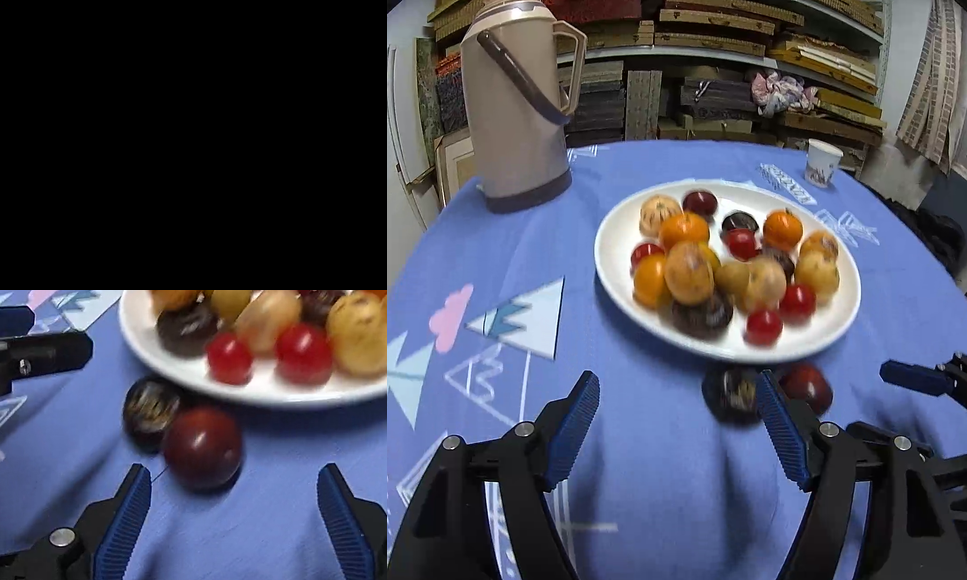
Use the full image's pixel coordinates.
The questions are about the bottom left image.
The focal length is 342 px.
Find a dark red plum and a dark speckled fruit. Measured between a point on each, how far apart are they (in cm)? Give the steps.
Dark red plum: pixel (202, 448), depth ≈ 14.9 cm
Dark speckled fruit: pixel (150, 412), depth ≈ 18.5 cm
Offset across the image ≈ 3.5 cm
Depth offset = 18.5 − 14.9 = 3.6 cm
Total distance = √(offset across the image² + depth offset²) = √(3.5² + 3.6²) = 5.0 cm
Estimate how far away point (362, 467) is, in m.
0.165
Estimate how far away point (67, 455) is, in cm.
19.4
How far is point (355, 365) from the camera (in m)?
0.179
